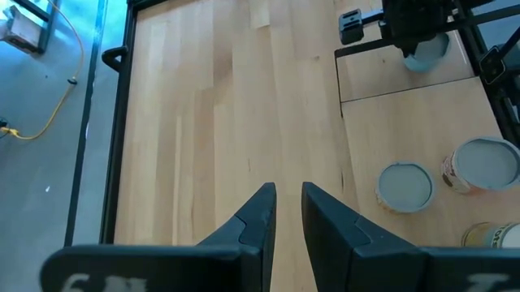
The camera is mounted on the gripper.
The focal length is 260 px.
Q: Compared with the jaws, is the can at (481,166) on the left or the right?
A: Right
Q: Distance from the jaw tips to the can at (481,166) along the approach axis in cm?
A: ~18.3 cm
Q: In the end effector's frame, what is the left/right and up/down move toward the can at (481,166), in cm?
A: 24.6 cm right; 6.8 cm down
